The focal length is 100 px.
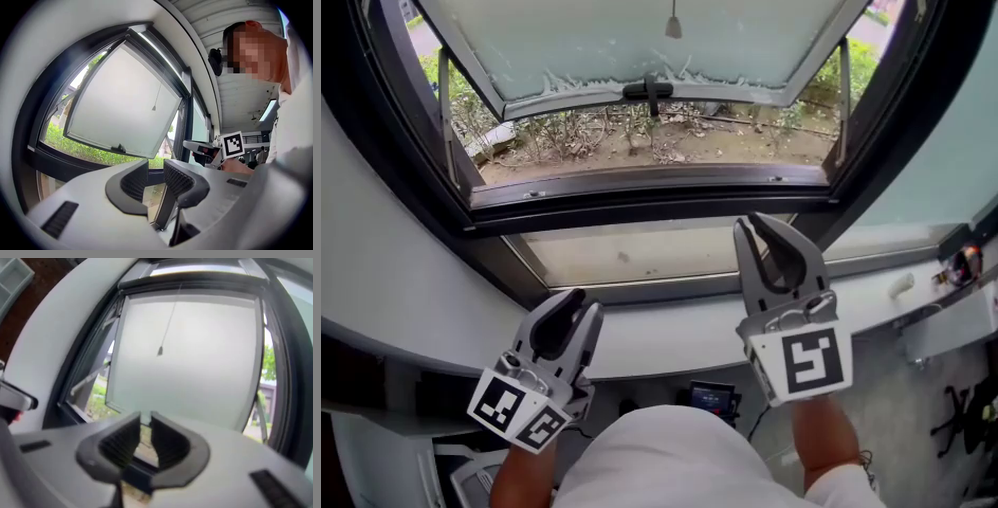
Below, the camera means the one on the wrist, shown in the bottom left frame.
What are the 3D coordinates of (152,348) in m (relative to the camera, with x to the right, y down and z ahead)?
(-0.021, -0.191, 0.560)

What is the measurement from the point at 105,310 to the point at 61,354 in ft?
1.117

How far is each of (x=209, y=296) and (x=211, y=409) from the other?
575mm

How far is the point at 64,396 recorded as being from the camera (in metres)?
0.393

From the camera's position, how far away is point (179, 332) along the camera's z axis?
50.0 centimetres

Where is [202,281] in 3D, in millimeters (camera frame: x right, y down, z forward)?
(233, -451, 325)

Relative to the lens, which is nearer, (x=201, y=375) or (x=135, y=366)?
(x=201, y=375)

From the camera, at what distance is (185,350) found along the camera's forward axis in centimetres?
50.4

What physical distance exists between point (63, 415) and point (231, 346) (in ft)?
2.755

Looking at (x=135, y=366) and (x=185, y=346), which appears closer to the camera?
(x=185, y=346)

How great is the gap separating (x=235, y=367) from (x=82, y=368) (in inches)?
30.10

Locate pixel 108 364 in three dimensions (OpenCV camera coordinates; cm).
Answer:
(-30.9, -11.2, 62.1)

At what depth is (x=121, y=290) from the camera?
465 millimetres

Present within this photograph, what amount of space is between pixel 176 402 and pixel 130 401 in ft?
0.911

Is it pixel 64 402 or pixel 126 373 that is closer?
pixel 64 402

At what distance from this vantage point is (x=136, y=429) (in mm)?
107

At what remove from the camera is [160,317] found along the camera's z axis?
51.8 cm

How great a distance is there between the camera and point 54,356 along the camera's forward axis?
35.0cm

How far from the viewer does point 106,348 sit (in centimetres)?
61.7

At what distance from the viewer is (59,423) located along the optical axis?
1.381ft

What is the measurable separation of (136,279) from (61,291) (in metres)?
0.418
